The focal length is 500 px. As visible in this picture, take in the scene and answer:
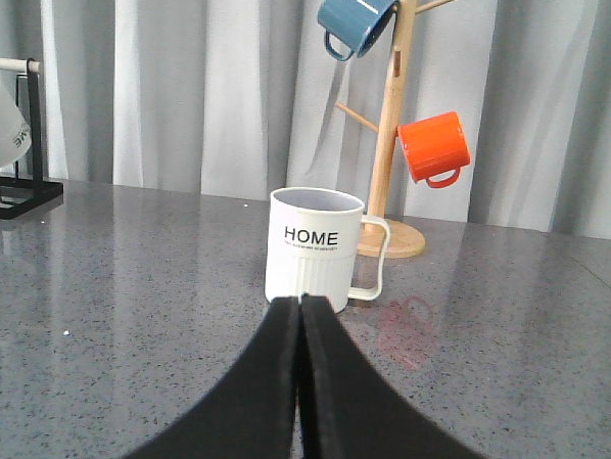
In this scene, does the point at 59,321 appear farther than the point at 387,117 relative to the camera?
No

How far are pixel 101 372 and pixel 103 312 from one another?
82 mm

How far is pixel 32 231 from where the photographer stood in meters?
0.554

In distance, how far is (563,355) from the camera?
42.1cm

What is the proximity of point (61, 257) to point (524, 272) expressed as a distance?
0.505m

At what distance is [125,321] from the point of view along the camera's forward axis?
398 mm

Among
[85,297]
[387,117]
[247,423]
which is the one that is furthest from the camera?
[387,117]

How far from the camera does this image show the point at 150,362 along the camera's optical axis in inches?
13.88

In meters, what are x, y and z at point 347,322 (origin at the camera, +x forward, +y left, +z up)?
(0.433, -0.036, -0.079)

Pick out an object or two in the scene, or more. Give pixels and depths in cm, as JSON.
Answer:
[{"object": "cup", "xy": [312, 242], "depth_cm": 40.8}]

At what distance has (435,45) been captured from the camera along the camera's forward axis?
692 millimetres

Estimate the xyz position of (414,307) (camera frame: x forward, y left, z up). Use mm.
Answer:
(475, -101, -72)

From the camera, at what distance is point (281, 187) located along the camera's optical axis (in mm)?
799

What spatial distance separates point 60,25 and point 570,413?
75.8 centimetres

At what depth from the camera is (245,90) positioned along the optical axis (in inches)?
28.80

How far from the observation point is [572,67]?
68.2cm

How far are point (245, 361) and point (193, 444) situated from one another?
0.024 metres

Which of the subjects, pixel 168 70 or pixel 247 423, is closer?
pixel 247 423
